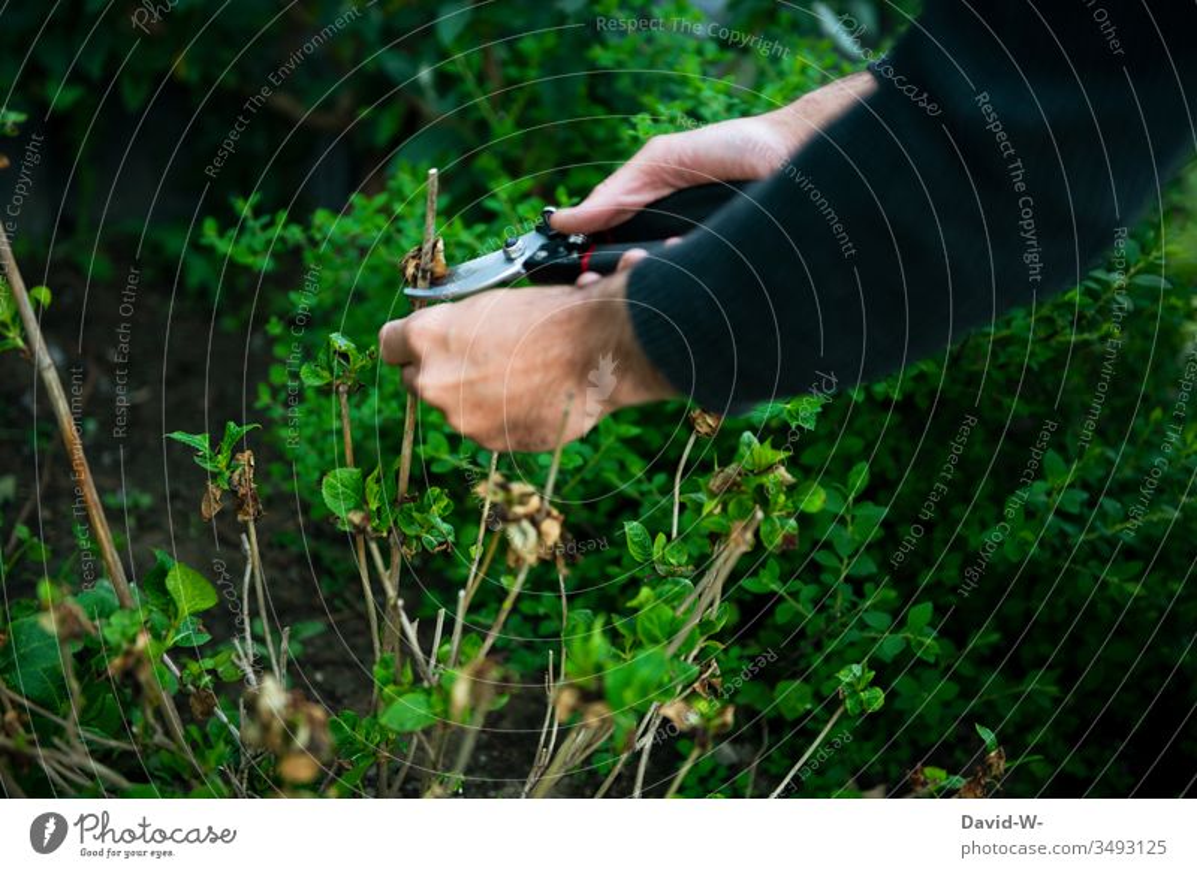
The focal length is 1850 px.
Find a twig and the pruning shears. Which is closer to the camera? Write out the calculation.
Twig: pixel (410, 406), depth ≈ 89.6 cm
Pruning shears: pixel (581, 249), depth ≈ 103.5 cm
Depths: 89.6 < 103.5
Closer: twig
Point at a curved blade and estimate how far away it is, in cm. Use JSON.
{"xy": [481, 272], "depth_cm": 100.7}
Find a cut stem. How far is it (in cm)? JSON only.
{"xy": [358, 534], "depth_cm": 89.7}
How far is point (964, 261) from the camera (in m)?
0.883
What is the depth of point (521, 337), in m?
0.903
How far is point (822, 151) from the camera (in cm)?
89.2
